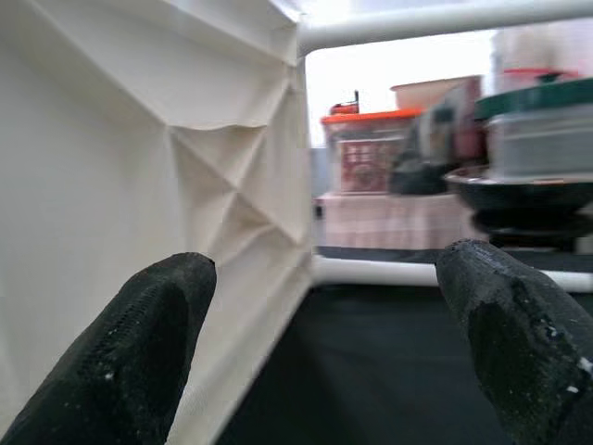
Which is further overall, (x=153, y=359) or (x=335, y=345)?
(x=335, y=345)

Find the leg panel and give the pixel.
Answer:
[139,157]

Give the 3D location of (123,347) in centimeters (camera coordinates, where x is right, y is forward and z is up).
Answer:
(-2.9, 6.1, -2.2)

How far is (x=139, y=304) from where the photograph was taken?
2.69 inches

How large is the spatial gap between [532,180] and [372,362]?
70.6 centimetres

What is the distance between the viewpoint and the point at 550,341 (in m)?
0.061

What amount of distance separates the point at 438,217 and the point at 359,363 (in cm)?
90.5

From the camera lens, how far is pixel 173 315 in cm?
7.5

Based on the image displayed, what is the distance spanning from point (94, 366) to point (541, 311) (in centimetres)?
7.5

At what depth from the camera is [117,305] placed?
69 millimetres

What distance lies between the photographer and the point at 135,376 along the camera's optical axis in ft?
0.206

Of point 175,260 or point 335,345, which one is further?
point 335,345

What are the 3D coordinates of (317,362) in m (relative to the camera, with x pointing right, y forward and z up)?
(0.018, 0.351, -0.137)

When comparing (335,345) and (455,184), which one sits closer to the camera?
(335,345)

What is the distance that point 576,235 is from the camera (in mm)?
873

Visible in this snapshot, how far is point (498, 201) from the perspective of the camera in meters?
0.896

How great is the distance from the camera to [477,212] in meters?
0.954
